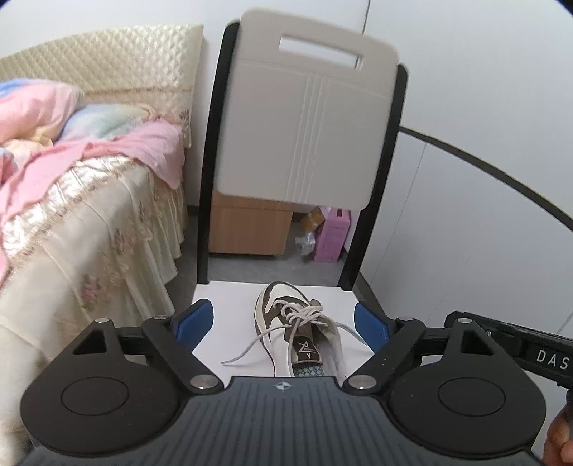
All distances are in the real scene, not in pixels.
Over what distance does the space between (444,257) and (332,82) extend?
622 millimetres

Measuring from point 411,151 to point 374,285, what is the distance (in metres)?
0.576

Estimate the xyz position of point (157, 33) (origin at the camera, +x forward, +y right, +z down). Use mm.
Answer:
(871, -585, -965)

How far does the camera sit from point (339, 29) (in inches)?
13.95

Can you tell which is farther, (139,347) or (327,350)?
(327,350)

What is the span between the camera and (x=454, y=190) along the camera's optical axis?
688 mm

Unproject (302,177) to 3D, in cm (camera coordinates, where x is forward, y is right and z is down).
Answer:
(46.7, 3.6, -11.1)

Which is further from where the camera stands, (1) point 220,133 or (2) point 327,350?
(1) point 220,133

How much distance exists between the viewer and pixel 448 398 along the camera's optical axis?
0.153 feet

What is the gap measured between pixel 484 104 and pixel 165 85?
125.9 centimetres

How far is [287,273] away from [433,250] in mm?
693

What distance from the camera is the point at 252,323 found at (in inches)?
17.86

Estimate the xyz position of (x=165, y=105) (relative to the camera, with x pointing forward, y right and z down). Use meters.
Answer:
(1.050, -0.541, -0.626)

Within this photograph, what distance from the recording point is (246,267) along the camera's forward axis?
4.078ft

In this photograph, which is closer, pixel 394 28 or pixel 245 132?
pixel 245 132

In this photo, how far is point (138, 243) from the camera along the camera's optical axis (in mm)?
560

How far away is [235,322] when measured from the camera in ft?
1.473

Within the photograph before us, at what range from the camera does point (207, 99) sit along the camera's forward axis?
47.74 inches

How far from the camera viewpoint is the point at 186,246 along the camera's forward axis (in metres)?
1.263

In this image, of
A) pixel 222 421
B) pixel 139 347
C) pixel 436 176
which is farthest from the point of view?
pixel 436 176

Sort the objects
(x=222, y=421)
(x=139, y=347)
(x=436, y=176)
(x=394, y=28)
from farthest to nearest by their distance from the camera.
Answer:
(x=394, y=28) → (x=436, y=176) → (x=139, y=347) → (x=222, y=421)

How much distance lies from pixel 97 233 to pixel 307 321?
0.366 metres

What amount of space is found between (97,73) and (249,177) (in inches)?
45.25
